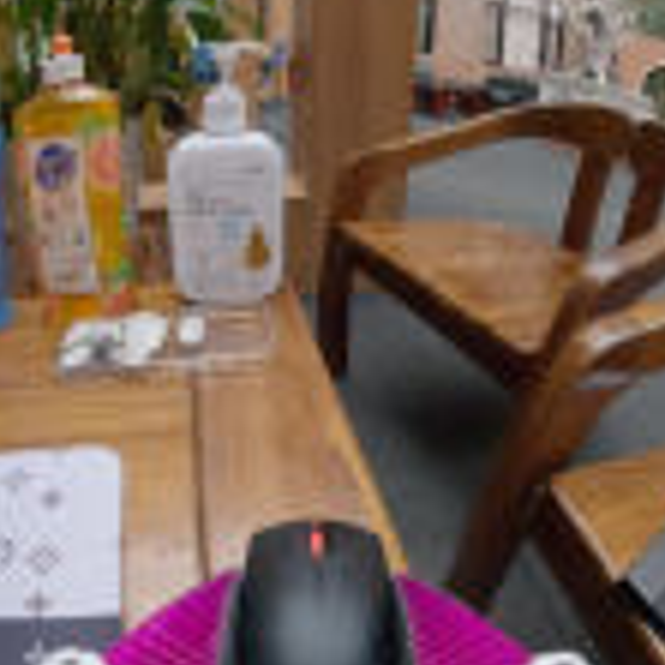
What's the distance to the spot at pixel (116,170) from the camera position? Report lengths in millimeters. About 342 mm.
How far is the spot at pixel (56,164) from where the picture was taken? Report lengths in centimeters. About 31.7 cm.
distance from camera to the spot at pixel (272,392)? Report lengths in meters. About 0.312 m.
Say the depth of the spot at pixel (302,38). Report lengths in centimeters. About 137.9 cm.
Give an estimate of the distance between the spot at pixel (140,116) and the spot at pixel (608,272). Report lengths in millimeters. About 748 mm.
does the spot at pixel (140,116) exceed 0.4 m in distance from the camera Yes.
